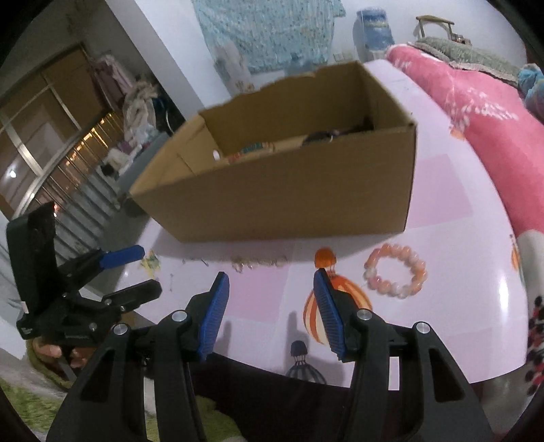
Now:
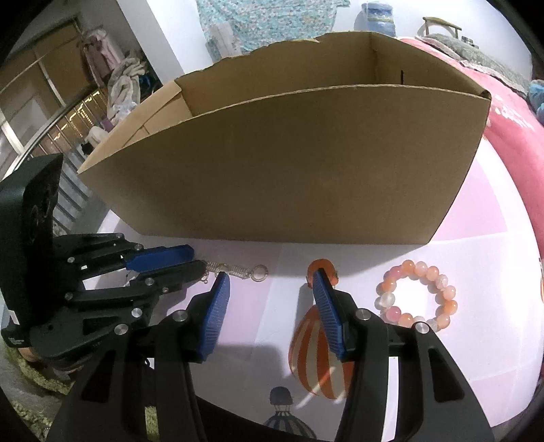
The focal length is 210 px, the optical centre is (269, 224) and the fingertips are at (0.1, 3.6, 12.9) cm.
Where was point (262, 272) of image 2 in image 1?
[282, 260]
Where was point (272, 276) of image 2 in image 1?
[290, 263]
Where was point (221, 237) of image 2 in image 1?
[249, 238]
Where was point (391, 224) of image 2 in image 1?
[370, 221]
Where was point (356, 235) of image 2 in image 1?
[347, 230]
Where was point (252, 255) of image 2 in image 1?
[273, 249]
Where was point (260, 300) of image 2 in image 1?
[281, 280]
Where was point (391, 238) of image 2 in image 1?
[372, 230]
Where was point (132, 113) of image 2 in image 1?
[159, 141]
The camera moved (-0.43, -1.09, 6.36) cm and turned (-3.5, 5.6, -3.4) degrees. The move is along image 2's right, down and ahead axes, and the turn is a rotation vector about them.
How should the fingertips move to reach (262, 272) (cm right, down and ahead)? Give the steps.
Same point in image 1: (282, 260)
Lens distortion: small
Without the rotation = (282, 260) rotated by (3.5, -5.6, 3.4) degrees = (260, 247)
Disparity in y = 247 − 272 = -25 px
Pixels from centre = 247 − 224 = 23 px
Depth = (focal length × move down − pixels from centre × move ahead) / disparity = (210 × (-1.09) − 23 × 6.36) / (-25) = (-228.9 − 146.28) / (-25) = -375.18 / (-25) = 15.0 cm
Right of the camera = (x − centre x) × depth / focal length = (262 − 269) × 15.0 / 210 = -0.5 cm
Down from the camera = (y − centre y) × depth / focal length = (272 − 224) × 15.0 / 210 = 3.4 cm
Offset = (right, down, depth) − fingertips = (-0.5, 3.4, 15.0) − (0.1, 3.6, 12.9) = (-0.6, -0.2, 2.1) cm
Would closing now pinch that exact spot? no
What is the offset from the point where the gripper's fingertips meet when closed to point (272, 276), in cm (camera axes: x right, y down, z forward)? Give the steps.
Same point in image 1: (290, 263)
Lens distortion: small
Without the rotation = (290, 263) rotated by (3.5, -5.6, 3.4) degrees = (267, 250)
Disparity in y = 250 − 276 = -26 px
Pixels from centre = 250 − 224 = 26 px
Depth = (focal length × move down − pixels from centre × move ahead) / disparity = (210 × (-1.09) − 26 × 6.36) / (-26) = (-228.9 − 165.36) / (-26) = -394.26 / (-26) = 15.2 cm
Right of the camera = (x − centre x) × depth / focal length = (272 − 269) × 15.2 / 210 = 0.2 cm
Down from the camera = (y − centre y) × depth / focal length = (276 − 224) × 15.2 / 210 = 3.8 cm
Offset = (right, down, depth) − fingertips = (0.2, 3.8, 15.2) − (0.1, 3.6, 12.9) = (0.1, 0.2, 2.3) cm
Would closing now pinch that exact spot? no
